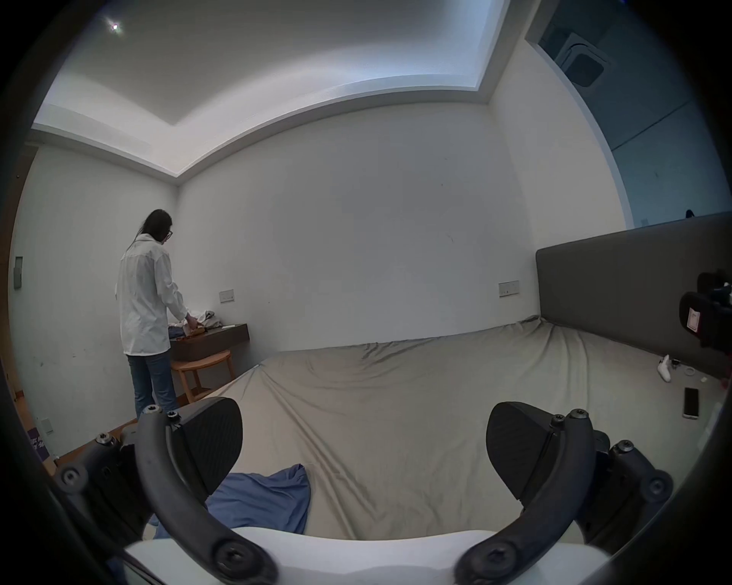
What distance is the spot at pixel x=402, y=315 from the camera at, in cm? around 143.5 cm
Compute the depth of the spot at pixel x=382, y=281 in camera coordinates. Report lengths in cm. around 144.3 cm
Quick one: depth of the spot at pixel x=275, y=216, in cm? around 152.6 cm
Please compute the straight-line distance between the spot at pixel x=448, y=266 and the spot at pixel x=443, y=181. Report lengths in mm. around 617 mm
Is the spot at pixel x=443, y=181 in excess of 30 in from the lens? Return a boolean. true
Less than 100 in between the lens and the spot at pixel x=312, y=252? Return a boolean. true
